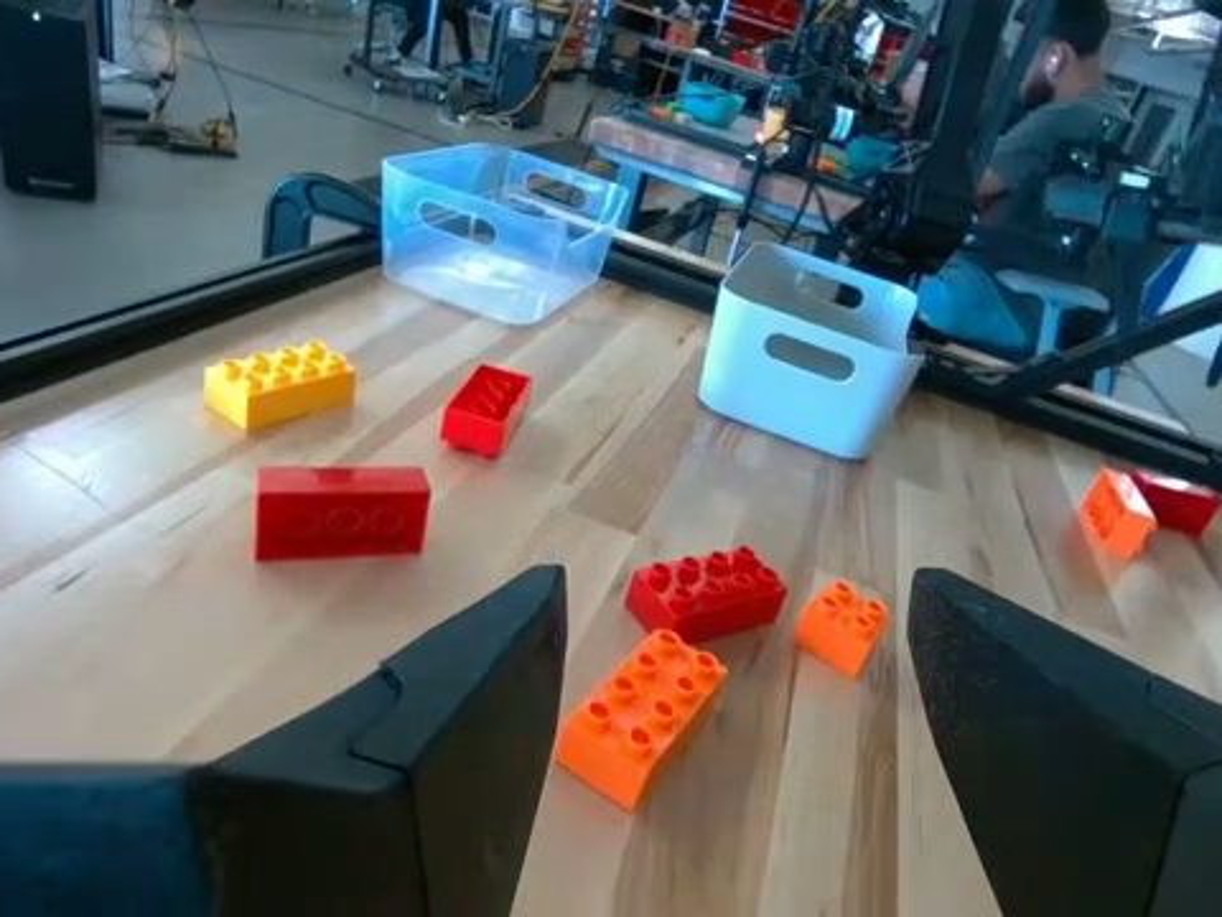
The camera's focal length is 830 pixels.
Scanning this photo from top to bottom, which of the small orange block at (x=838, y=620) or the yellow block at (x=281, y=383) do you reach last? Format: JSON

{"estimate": "the small orange block"}

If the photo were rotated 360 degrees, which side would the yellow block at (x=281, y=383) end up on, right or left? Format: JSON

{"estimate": "left"}

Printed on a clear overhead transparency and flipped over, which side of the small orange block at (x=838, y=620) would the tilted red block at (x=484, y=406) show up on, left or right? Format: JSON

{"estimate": "right"}

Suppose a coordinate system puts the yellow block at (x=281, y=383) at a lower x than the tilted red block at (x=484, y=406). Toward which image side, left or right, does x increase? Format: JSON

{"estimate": "right"}

